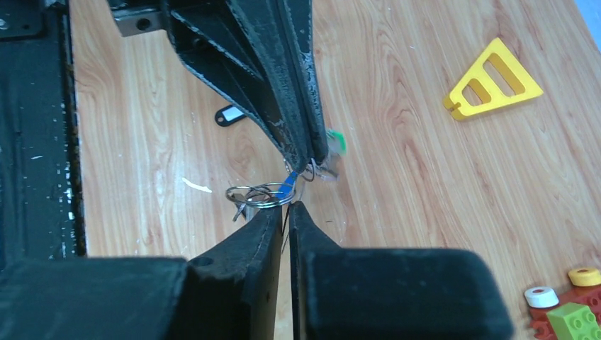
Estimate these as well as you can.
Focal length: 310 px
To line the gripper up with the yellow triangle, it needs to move 235 millimetres right.
